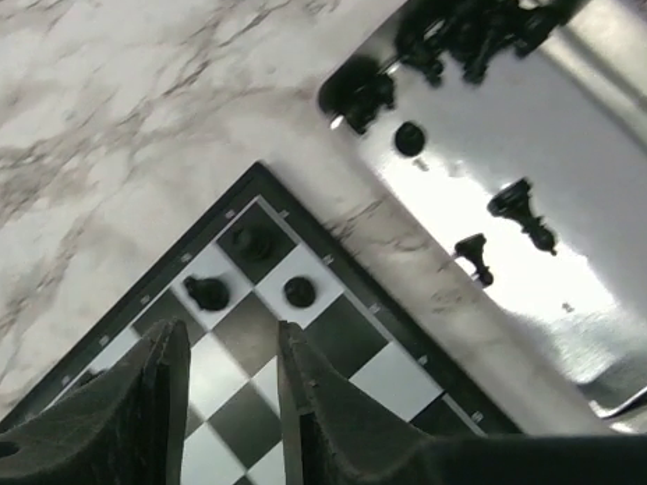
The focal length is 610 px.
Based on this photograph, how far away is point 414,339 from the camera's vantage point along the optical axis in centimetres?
28.3

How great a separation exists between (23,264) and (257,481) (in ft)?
0.614

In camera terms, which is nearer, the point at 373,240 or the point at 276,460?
the point at 276,460

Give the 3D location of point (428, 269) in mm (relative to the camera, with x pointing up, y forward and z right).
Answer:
(-13, 301, 50)

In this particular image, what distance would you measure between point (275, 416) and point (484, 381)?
0.099 meters

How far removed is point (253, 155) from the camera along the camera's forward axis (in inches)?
12.72

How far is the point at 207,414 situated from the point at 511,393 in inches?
5.69

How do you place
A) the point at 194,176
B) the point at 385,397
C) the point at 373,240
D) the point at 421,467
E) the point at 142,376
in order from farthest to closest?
1. the point at 194,176
2. the point at 373,240
3. the point at 385,397
4. the point at 142,376
5. the point at 421,467

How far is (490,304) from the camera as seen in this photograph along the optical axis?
0.958 feet

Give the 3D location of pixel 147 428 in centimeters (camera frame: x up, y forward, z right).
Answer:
(-2.9, 9.1, -2.8)

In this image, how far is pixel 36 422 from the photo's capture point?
0.082 metres

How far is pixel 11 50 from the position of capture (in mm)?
360

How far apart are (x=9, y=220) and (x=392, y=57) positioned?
0.240 m

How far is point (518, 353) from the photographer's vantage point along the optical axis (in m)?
0.289

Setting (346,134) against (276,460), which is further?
(346,134)

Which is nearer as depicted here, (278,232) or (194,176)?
(278,232)

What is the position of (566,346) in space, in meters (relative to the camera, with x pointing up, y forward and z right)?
(-0.047, 0.284, 0.108)

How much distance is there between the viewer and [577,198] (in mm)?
291

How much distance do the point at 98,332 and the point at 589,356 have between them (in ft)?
0.786

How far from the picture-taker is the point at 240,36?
1.090 feet

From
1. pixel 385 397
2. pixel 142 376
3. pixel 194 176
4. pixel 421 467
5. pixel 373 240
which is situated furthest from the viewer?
pixel 194 176

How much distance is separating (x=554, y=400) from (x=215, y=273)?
0.169 meters

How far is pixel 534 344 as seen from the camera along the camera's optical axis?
0.942 feet
